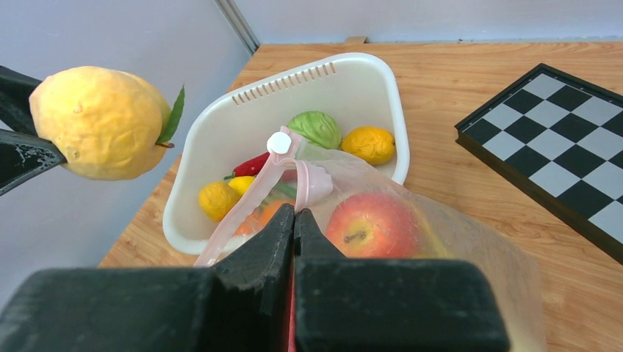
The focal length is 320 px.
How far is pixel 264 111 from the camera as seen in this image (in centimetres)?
55.1

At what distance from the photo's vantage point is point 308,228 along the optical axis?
0.367ft

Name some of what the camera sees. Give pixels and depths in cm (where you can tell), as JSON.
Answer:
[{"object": "basket", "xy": [294, 77], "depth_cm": 50.0}, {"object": "bag", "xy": [470, 242]}, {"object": "zipper", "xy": [253, 194]}]

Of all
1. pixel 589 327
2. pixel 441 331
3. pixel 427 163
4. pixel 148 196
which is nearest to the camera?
pixel 441 331

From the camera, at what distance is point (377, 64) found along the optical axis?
0.431 m

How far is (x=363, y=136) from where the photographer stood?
0.492 m

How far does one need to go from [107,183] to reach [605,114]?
2.871ft

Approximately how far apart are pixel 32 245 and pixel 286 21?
0.745 metres

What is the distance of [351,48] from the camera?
72.4cm

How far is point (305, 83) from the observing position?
1.658ft

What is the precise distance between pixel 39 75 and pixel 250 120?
39.3 cm

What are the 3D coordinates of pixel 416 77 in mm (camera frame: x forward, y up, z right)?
(596, 184, 206)

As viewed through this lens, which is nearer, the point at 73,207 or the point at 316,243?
the point at 316,243

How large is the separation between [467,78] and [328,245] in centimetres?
55.9

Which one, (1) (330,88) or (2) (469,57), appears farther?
(2) (469,57)

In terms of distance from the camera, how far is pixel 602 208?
333 millimetres

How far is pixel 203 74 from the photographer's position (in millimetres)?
829

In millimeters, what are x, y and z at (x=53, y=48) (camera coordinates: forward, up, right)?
(575, 233, -469)
